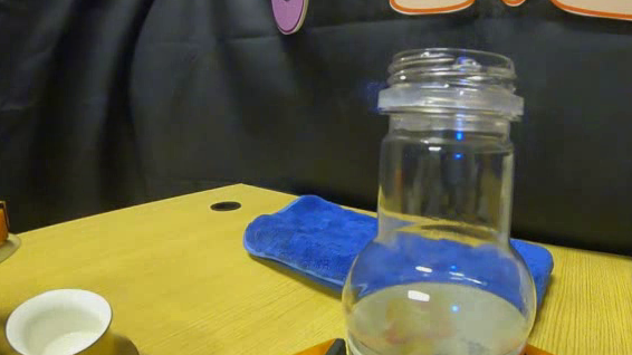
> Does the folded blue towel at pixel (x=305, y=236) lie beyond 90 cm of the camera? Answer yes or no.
No.
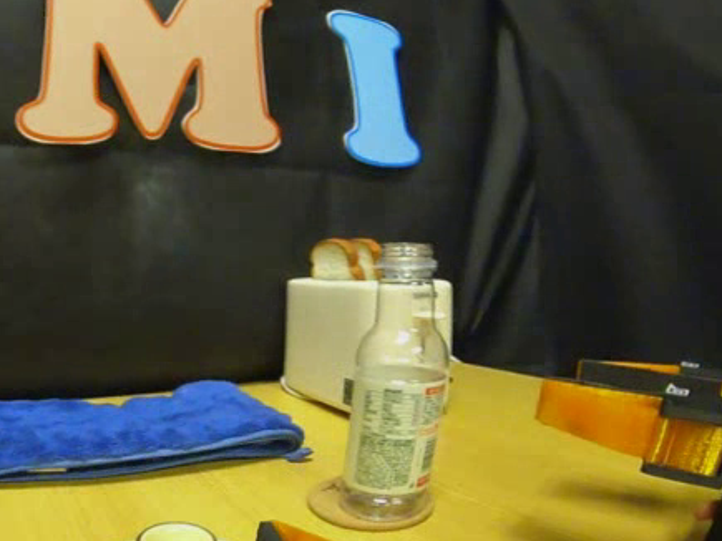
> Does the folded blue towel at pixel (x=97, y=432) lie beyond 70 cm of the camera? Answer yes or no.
No.
